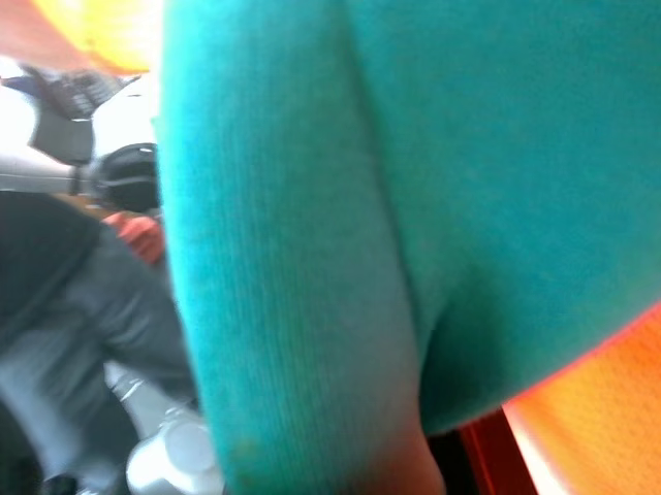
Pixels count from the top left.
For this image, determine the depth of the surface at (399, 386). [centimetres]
Close to 6.1 centimetres.
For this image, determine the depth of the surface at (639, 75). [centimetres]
Close to 5.7 centimetres.
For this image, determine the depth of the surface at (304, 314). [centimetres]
Close to 5.3 centimetres.
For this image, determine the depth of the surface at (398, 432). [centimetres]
Close to 6.1 centimetres.
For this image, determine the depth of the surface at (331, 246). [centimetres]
Close to 5.4 centimetres.
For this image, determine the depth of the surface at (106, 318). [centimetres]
Close to 70.3 centimetres.
